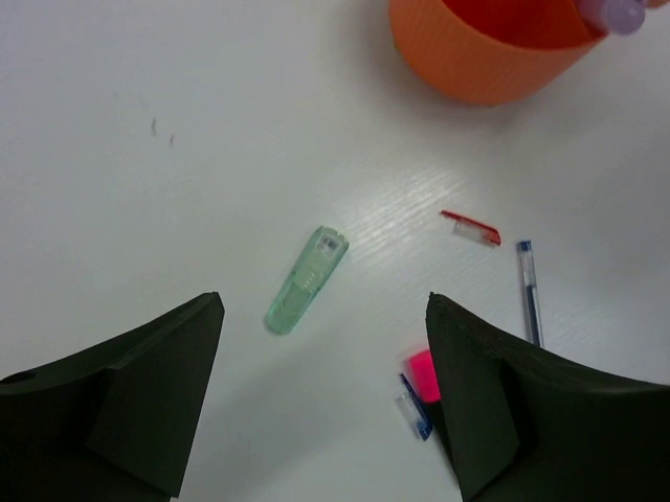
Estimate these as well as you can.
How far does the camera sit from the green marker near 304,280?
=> roughly 295 millimetres
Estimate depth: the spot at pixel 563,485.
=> roughly 64 millimetres
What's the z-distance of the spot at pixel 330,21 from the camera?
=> roughly 323 millimetres
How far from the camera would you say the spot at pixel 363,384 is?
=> roughly 304 millimetres
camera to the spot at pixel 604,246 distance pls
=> roughly 324 millimetres
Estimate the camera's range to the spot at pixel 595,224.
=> roughly 325 millimetres
